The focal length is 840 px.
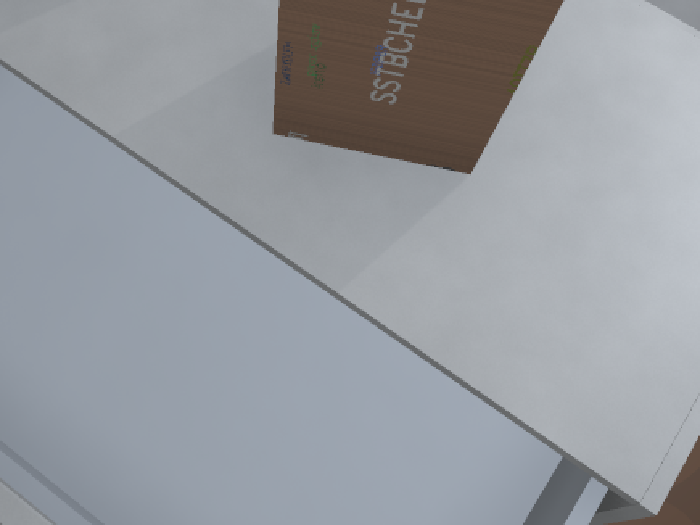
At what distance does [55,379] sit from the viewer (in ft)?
1.334

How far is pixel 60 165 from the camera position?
44.8 cm

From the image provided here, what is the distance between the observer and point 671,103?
0.398 meters

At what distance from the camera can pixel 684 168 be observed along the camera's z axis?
0.386m

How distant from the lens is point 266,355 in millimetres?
423

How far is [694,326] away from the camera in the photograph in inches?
14.13

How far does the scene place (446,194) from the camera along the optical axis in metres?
0.368

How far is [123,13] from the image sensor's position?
384 millimetres

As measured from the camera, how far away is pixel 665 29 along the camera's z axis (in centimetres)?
41.3
